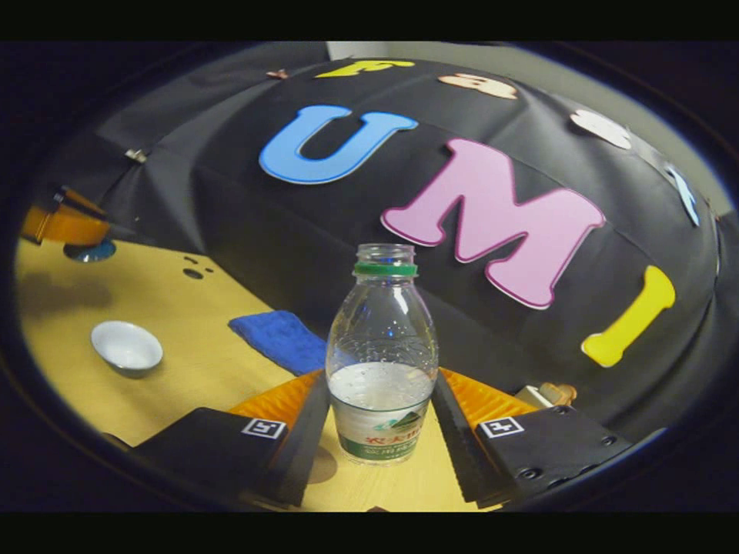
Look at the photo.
1. Not the pixel distance, the real one: how far is the point at [364, 427] from the point at [402, 276] (millimeters)? Roughly is fine. Return JSON.
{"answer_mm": 90}
2. Measure the point at [485, 168] to the point at [242, 126], straight line. Measure in millimeters. Roughly is fine. Return JSON.
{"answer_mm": 664}
3. In this image, is the point at [242, 126] over 300 millimeters away from the camera? Return JSON.
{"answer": true}
4. What's the depth to the point at [391, 255] (millimeters)? Roughly is fine. Return JSON.
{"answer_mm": 119}
5. What is the depth value of the point at [531, 325] (millimeters)? Roughly is fine. Return JSON.
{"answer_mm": 479}
6. Find the real distance, not the image one, between the point at [476, 170] and the point at [531, 325]. Measure in millimeters. Roughly is fine. Return JSON.
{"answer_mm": 417}
